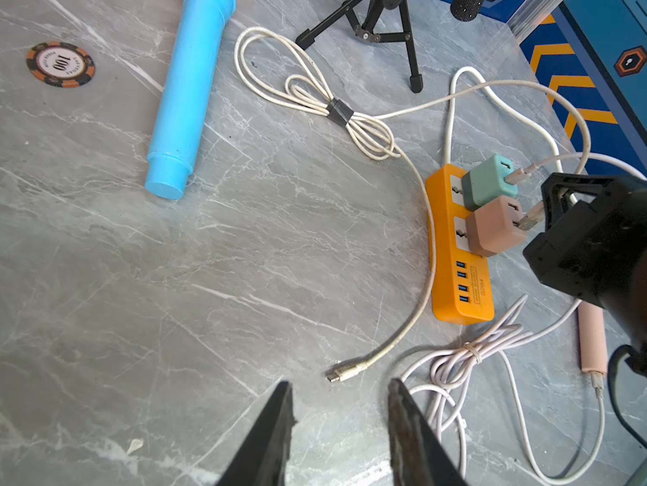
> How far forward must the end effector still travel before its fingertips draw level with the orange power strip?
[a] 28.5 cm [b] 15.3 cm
b
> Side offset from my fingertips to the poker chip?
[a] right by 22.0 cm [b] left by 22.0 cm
b
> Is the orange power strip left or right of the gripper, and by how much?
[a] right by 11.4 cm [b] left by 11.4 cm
a
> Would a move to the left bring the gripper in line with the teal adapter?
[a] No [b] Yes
a
